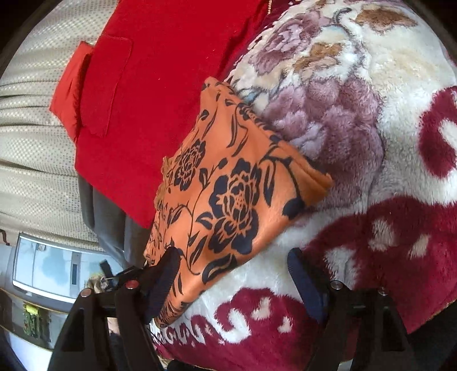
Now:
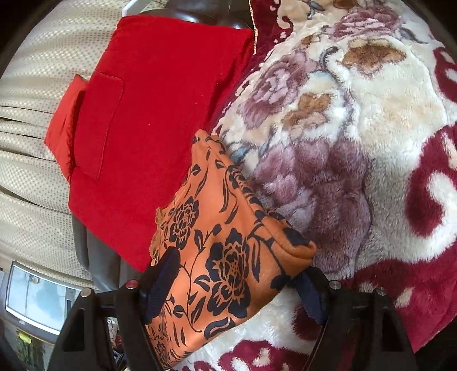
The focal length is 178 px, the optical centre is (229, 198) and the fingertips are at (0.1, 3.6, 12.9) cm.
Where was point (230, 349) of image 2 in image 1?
[228, 299]
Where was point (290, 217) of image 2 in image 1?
[299, 149]
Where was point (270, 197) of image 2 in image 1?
[279, 132]
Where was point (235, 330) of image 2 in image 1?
[235, 276]
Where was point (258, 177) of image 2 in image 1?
[267, 116]
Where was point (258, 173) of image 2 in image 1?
[267, 112]
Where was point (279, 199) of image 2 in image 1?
[288, 134]
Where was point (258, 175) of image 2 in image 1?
[267, 115]
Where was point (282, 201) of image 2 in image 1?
[291, 136]
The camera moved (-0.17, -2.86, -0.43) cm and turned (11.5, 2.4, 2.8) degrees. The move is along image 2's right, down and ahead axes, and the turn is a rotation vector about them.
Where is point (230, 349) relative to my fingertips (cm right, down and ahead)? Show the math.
In image 1: (228, 299)
Lens distortion: too large to triangulate
Depth by eye ≈ 14.5 cm
Right of the camera ≈ 0.1 cm
Down from the camera ≈ 17.0 cm
Offset = (right, down, depth) - fingertips = (0.1, 17.0, 14.5) - (0.1, 3.6, 12.9) = (0.0, 13.4, 1.6) cm
Between the fingers? no
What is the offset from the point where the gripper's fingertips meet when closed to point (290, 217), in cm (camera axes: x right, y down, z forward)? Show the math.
In image 1: (299, 149)
Lens distortion: too large to triangulate
Depth by eye ≈ 13.8 cm
Right of the camera ≈ 5.0 cm
Down from the camera ≈ 1.5 cm
Offset = (right, down, depth) - fingertips = (5.0, 1.5, 13.8) - (0.1, 3.6, 12.9) = (4.9, -2.1, 0.9) cm
Between the fingers? no
